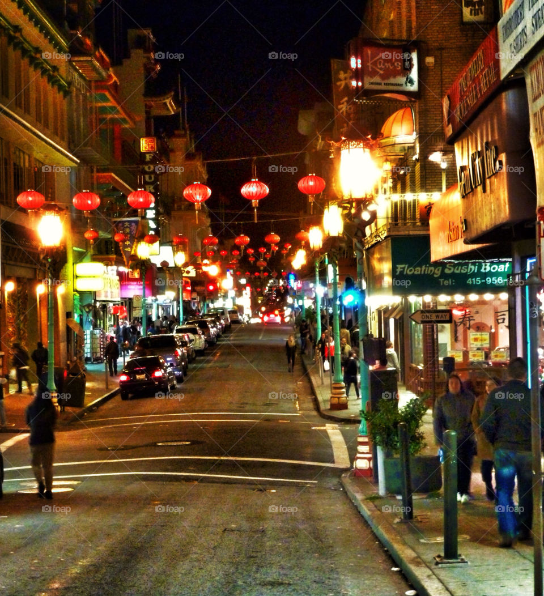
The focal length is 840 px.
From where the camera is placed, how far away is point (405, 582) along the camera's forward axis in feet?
26.3

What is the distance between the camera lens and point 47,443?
41.1ft

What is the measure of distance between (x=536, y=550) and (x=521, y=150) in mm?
5838

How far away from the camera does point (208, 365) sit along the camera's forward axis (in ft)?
137

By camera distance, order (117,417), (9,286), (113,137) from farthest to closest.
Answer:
(113,137), (9,286), (117,417)

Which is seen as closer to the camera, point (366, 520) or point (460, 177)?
point (366, 520)

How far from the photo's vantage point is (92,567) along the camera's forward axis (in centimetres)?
841

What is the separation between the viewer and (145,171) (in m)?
56.8

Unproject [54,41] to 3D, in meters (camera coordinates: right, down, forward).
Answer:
(-8.98, -10.62, 34.59)

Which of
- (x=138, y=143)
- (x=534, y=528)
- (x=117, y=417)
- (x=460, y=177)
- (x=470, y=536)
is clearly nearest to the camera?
(x=534, y=528)

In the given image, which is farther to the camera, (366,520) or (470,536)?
(366,520)

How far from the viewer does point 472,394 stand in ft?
37.6

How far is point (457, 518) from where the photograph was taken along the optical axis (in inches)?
318

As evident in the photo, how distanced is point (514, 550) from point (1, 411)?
15.6 meters

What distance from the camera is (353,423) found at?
22062 mm

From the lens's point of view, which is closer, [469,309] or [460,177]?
[460,177]

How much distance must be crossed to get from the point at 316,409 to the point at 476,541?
53.9 ft

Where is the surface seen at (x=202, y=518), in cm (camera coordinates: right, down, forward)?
(-91, 287, 1088)

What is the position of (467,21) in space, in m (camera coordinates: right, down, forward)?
(6.05, -8.55, 25.86)

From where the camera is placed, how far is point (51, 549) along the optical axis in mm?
9203

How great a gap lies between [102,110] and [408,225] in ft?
76.8

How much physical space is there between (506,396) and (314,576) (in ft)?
8.84

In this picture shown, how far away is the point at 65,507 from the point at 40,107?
24437 millimetres
